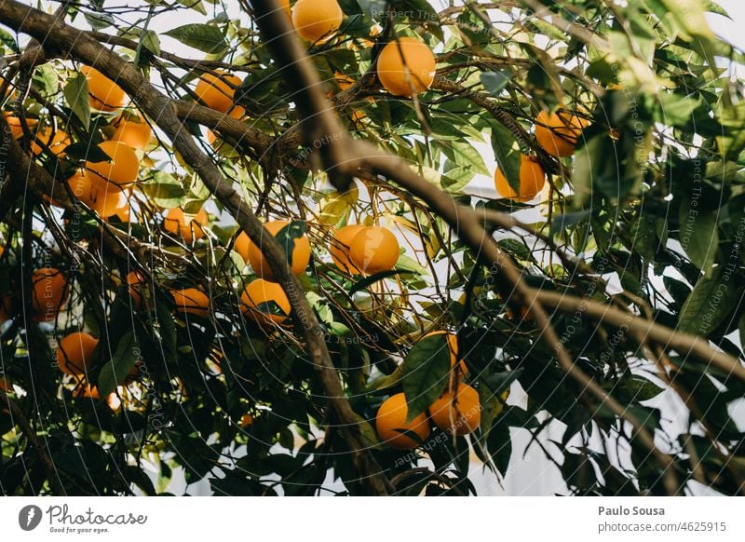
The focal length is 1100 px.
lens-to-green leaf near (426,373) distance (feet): 4
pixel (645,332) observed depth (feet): 4
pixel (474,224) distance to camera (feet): 5
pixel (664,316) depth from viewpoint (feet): 5
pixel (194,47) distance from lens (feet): 5
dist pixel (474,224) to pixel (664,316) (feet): 1
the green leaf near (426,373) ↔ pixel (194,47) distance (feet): 2
